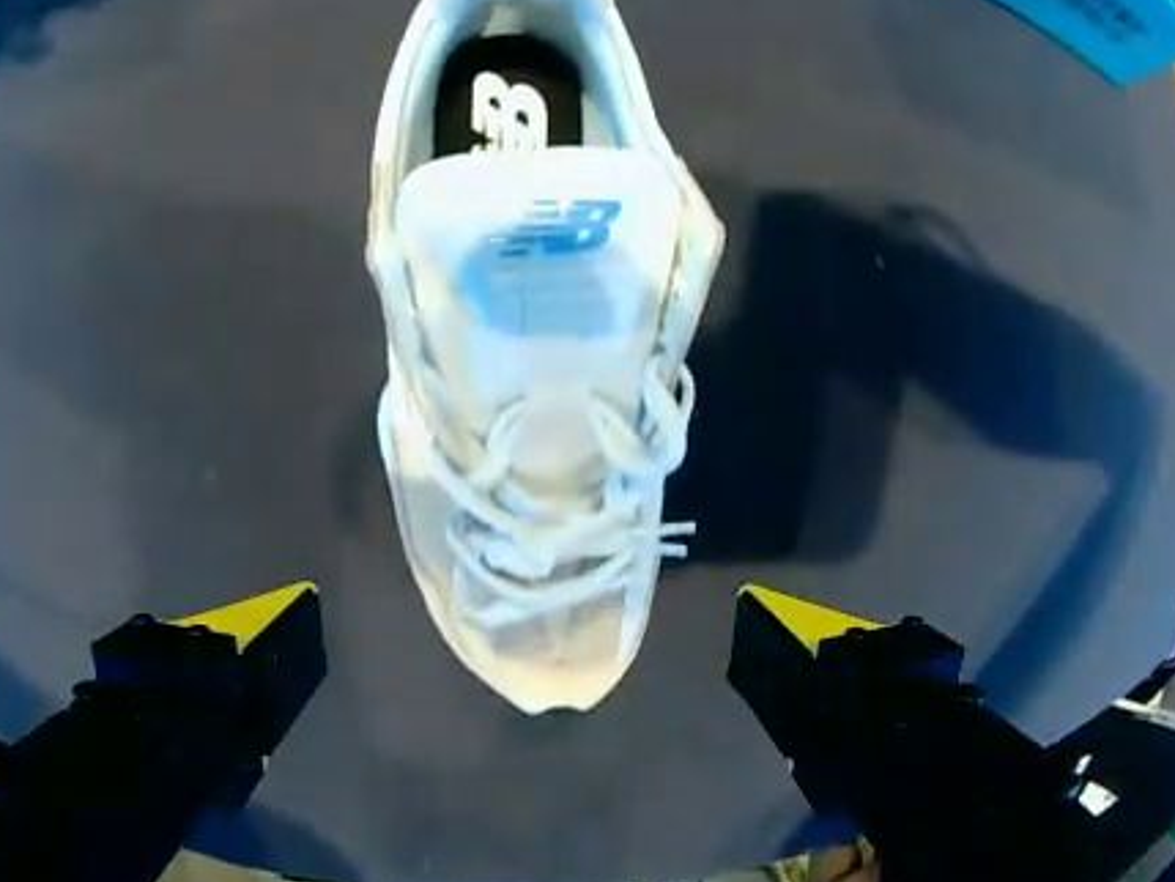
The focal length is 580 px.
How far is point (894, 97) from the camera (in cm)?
25.8
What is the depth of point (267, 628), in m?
0.083
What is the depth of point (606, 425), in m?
0.146
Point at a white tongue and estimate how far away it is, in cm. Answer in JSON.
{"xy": [535, 247], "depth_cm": 12.4}
